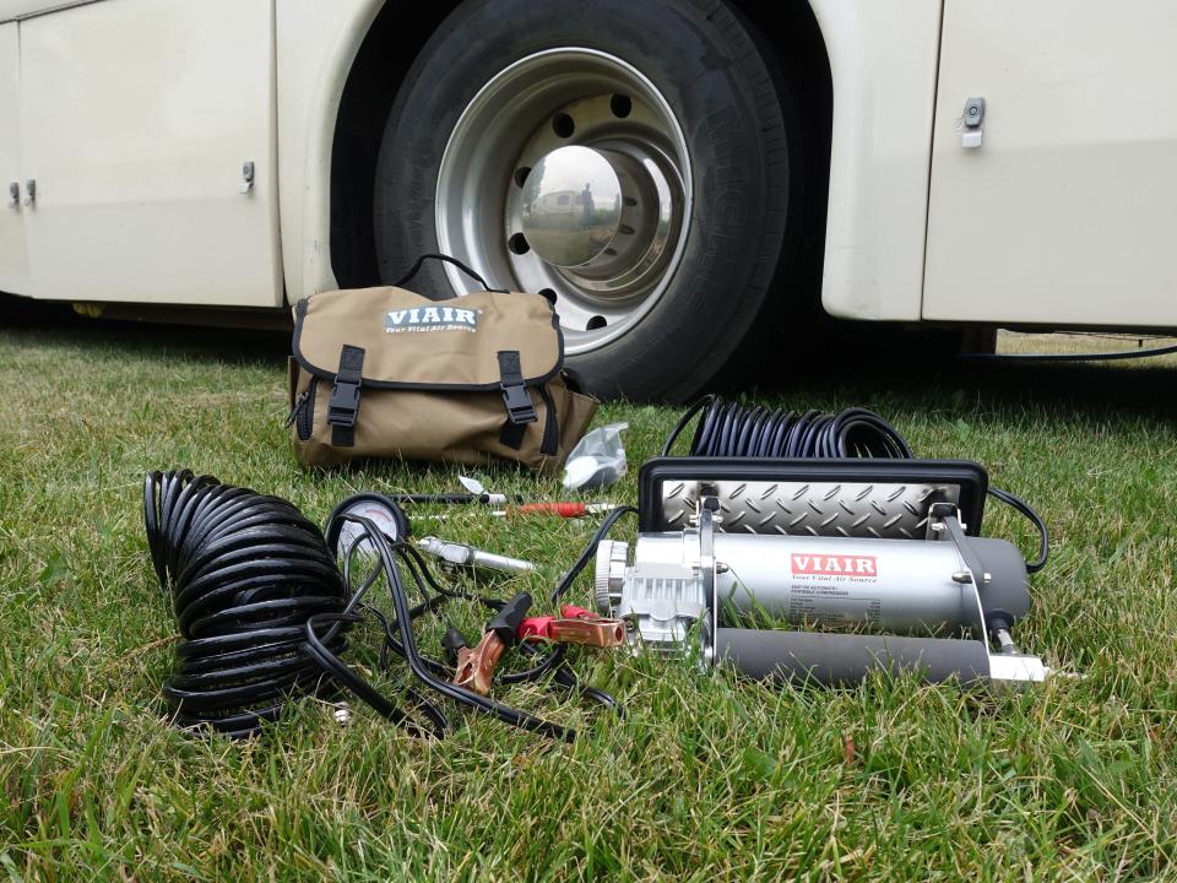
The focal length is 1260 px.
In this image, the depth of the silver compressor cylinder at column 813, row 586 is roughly 103 centimetres.
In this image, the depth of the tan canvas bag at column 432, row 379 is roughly 156 centimetres.
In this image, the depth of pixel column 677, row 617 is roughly 99 centimetres.
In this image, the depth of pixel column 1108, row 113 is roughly 151 centimetres.
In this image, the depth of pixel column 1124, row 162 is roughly 151 centimetres.
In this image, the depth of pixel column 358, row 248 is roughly 218 centimetres.
